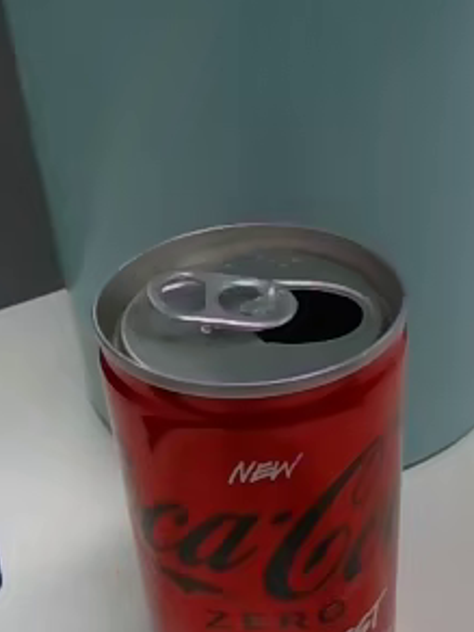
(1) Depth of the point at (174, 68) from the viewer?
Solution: It's roughly 18.4 cm from the lens.
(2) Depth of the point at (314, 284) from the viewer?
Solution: It's roughly 15.1 cm from the lens.
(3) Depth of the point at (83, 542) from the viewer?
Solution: It's roughly 24.2 cm from the lens.
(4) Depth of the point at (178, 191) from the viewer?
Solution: It's roughly 20.2 cm from the lens.
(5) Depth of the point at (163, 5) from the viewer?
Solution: It's roughly 17.7 cm from the lens.
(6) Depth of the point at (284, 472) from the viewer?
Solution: It's roughly 13.2 cm from the lens.
